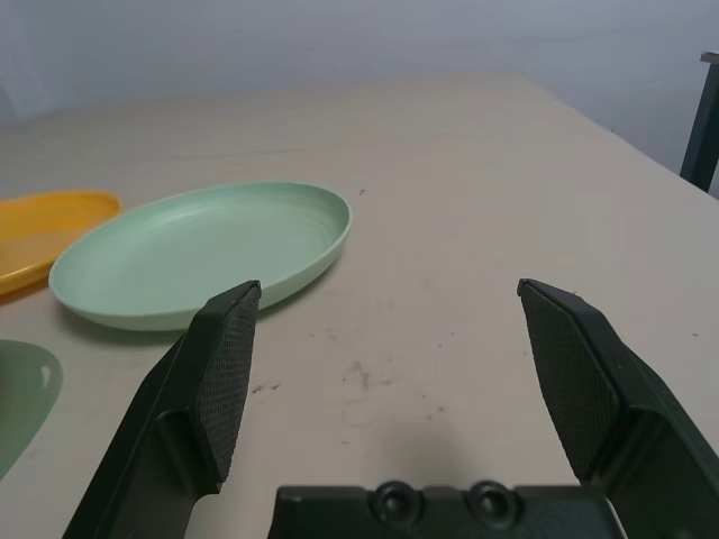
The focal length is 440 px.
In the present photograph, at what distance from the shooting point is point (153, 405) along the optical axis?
7.9 centimetres

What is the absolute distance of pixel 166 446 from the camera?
7.9 centimetres

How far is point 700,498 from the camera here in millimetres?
66

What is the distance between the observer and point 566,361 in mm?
98

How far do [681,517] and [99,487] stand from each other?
9.0 cm

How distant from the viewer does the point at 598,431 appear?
8.3 cm

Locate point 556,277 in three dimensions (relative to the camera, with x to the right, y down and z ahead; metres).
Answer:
(0.114, 0.005, 0.247)

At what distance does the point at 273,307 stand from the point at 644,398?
0.197 meters

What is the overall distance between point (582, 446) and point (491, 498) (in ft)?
0.127

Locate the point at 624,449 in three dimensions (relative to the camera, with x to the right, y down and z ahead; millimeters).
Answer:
(49, 33, 79)

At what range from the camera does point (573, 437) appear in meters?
0.093

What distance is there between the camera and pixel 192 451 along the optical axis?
3.30 inches

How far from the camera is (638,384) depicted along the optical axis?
79 mm
